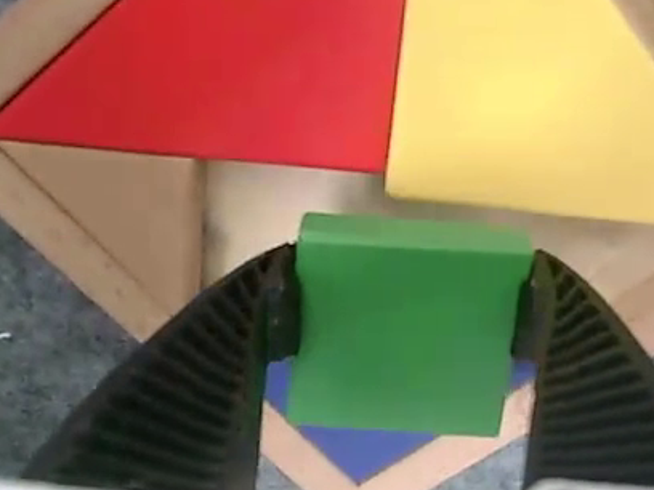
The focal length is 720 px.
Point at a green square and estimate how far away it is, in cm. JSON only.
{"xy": [403, 325], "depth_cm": 11.4}
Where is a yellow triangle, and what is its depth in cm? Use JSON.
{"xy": [524, 64], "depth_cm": 12.0}
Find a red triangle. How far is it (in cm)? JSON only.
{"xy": [252, 31], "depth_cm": 11.7}
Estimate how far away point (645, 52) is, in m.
0.12
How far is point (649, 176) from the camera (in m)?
0.13
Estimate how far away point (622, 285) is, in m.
0.14
